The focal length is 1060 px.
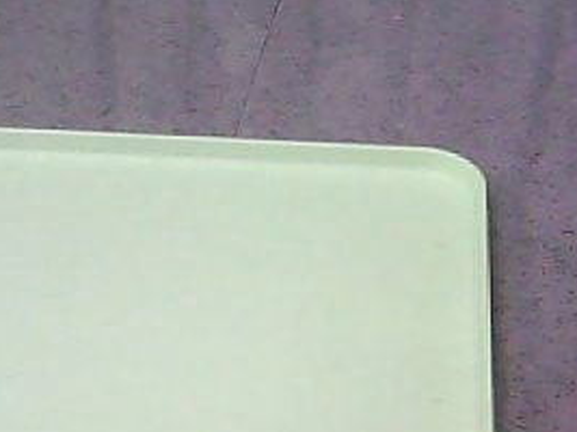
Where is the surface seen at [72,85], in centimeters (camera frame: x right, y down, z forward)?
(-12.3, -7.5, 63.8)

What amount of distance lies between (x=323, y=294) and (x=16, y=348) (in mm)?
128

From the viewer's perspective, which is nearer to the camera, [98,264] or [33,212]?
[98,264]

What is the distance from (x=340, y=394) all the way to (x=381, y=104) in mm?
236

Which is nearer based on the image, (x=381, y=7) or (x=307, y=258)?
(x=307, y=258)

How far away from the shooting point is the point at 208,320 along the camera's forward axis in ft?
1.490

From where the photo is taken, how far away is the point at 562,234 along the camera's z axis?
49.9 centimetres

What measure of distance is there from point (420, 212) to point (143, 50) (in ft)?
0.786

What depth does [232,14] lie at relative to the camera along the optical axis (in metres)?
0.713

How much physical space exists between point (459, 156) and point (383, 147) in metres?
0.039

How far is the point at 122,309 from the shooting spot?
463 millimetres

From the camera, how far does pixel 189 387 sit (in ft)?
1.383

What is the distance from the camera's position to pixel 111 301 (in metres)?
0.468

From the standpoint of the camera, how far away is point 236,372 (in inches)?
16.82

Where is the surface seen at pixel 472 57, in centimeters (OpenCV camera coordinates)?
(11.3, -9.7, 65.2)

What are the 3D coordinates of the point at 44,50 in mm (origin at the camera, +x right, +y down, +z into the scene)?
(-146, -99, 673)

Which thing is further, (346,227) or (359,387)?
(346,227)

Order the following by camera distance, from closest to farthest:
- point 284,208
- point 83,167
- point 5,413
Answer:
point 5,413 → point 284,208 → point 83,167

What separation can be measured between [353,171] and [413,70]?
12.2cm

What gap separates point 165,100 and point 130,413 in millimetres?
251

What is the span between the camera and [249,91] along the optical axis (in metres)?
0.624

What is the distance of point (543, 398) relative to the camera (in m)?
0.410

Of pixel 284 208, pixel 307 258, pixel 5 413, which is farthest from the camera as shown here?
pixel 284 208
